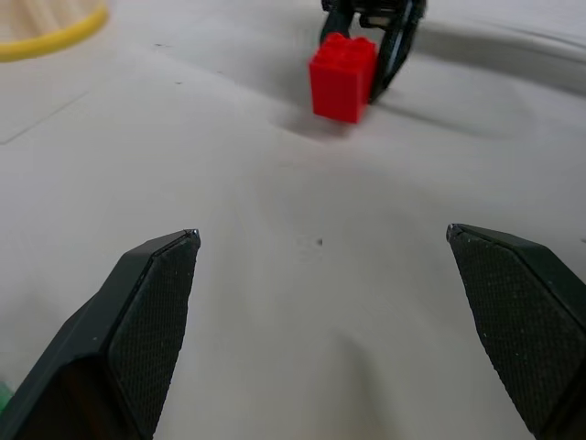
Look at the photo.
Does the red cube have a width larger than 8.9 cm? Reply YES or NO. NO
